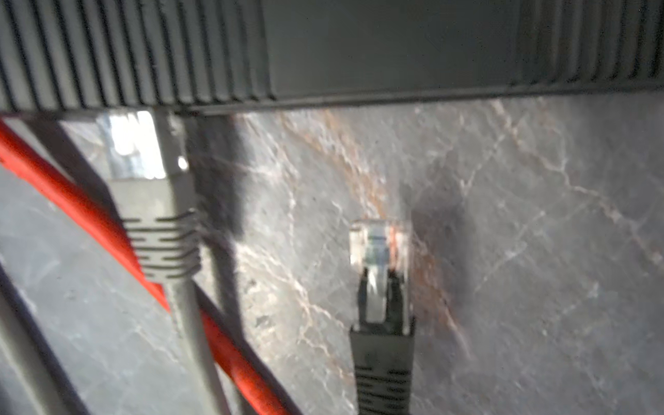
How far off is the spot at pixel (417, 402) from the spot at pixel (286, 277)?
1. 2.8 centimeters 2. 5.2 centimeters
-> 2
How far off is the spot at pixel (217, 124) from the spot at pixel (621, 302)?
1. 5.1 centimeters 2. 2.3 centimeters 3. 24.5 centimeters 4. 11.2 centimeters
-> 4
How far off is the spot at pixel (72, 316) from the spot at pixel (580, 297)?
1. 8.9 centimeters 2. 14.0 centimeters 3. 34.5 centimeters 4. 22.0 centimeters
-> 2
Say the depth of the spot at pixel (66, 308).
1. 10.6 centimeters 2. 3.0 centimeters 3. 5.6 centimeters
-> 1
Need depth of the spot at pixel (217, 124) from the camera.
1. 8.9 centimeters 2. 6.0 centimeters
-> 1
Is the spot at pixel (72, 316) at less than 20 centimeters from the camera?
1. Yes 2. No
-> 1
